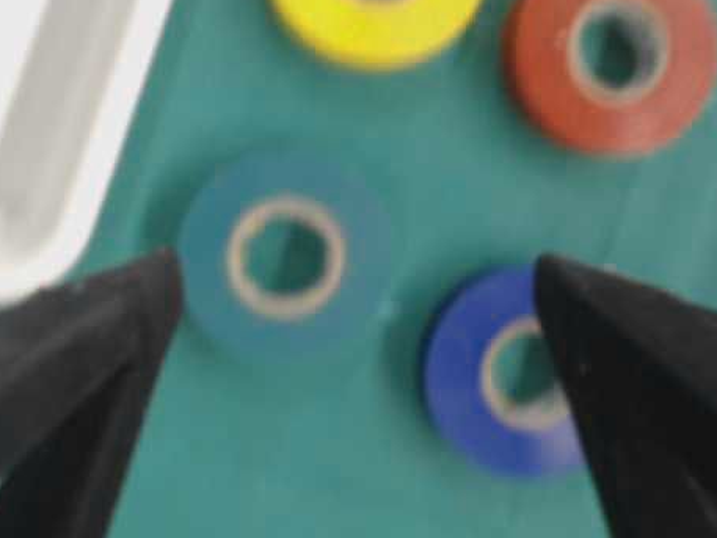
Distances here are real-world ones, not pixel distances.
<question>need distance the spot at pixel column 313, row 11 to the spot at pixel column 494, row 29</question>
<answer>roughly 70 millimeters</answer>
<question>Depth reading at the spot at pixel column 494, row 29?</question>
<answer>roughly 357 millimeters</answer>
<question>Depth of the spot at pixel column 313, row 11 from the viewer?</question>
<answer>roughly 329 millimeters</answer>
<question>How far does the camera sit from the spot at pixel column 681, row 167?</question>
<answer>roughly 371 millimeters</answer>
